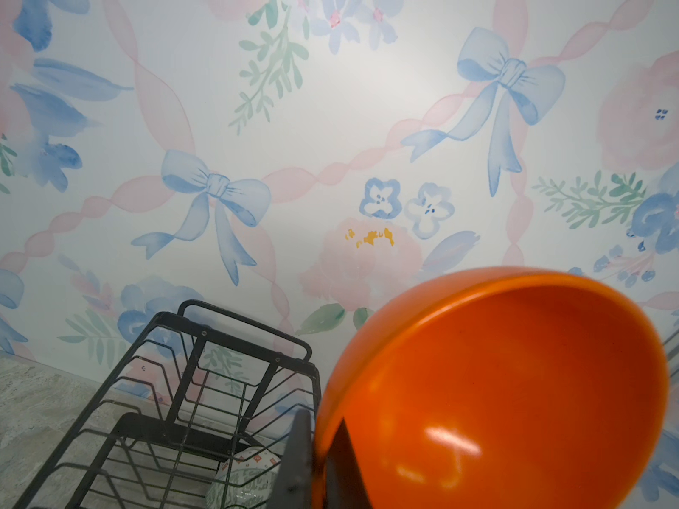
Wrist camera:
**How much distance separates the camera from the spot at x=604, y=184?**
Somewhere near 445 mm.

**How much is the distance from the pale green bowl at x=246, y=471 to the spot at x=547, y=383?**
Around 401 mm.

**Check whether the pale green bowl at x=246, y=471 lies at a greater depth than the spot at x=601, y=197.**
no

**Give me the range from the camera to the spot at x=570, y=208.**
452 mm from the camera.

